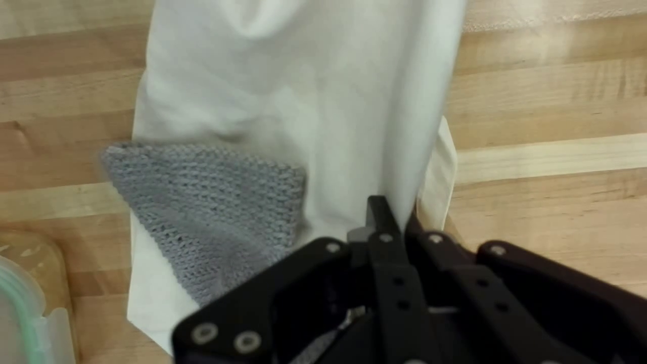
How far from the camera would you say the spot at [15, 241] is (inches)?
11.3 inches.
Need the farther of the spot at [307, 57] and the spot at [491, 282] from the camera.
The spot at [307, 57].
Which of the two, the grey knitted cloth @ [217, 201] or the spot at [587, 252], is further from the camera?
The spot at [587, 252].
